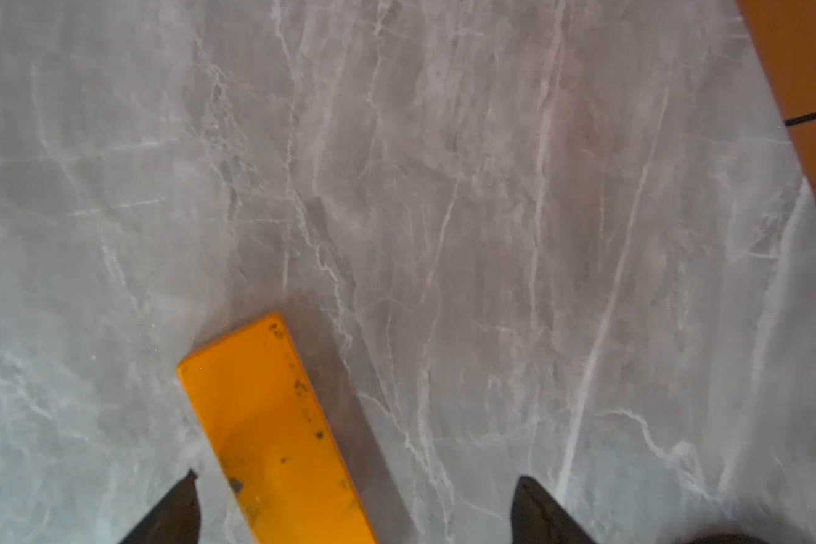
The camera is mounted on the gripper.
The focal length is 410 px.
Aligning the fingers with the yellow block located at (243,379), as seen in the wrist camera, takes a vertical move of 1.5 cm up.
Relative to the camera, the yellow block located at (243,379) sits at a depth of 10.7 cm.
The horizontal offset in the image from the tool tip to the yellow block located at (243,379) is 3.0 cm to the left.
